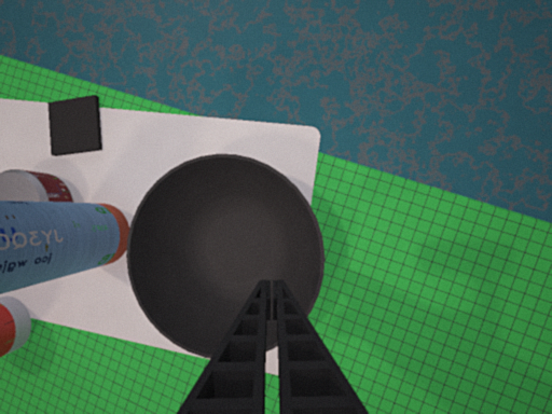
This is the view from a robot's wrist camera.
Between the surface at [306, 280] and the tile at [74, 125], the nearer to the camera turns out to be the surface at [306, 280].
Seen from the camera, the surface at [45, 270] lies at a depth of 18.5 cm.
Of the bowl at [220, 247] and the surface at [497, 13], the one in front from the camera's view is the bowl at [220, 247].
